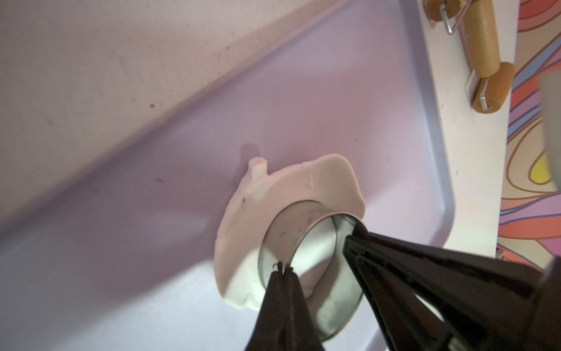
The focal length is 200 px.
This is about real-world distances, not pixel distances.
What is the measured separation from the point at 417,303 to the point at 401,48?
17.1 cm

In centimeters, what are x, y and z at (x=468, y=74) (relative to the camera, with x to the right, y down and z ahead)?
(22.3, -10.9, 23.2)

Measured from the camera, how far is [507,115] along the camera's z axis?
32.6 cm

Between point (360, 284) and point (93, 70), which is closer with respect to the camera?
point (93, 70)

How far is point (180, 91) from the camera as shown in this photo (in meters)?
0.087

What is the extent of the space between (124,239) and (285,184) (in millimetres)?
80

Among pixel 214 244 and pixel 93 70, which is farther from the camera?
pixel 214 244

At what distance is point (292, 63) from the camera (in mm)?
112

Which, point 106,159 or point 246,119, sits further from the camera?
point 246,119

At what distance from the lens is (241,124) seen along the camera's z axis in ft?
0.337

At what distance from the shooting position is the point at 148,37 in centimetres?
7.9

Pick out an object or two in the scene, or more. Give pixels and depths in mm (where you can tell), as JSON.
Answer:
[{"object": "wooden roller", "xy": [482, 46], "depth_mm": 208}, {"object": "metal ring cutter", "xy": [300, 224]}]

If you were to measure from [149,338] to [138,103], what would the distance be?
104 millimetres

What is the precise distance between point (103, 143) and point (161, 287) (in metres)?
0.067

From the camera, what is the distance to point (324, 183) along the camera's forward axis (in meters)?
0.130

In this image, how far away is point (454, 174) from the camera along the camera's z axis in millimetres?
246

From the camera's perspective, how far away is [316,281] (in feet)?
0.445

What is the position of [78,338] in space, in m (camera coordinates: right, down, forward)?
(-0.085, 0.065, 0.082)
